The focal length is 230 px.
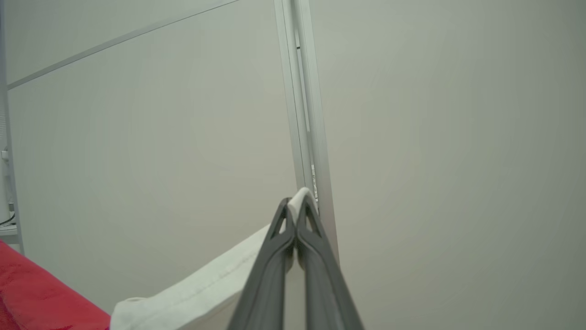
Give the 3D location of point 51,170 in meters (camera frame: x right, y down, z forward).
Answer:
(-0.758, -0.039, 0.678)

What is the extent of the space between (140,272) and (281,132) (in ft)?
1.818

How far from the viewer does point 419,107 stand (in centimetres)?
44.1

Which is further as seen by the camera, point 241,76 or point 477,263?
point 241,76

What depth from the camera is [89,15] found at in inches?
24.14

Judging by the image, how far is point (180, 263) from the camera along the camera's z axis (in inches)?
23.26

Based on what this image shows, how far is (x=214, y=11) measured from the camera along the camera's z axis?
52.7 centimetres

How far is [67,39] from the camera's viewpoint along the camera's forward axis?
2.099 feet

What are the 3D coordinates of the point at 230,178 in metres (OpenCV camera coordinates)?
(-0.153, -0.010, 0.548)

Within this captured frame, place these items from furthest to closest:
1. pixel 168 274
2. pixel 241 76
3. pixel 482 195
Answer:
pixel 168 274 → pixel 241 76 → pixel 482 195

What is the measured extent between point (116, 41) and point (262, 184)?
22.39 inches

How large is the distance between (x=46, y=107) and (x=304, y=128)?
828 mm

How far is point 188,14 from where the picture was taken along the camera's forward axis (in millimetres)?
538

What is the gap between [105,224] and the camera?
0.640m

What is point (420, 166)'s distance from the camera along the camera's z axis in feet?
1.473

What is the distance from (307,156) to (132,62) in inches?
21.04

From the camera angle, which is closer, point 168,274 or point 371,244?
point 371,244
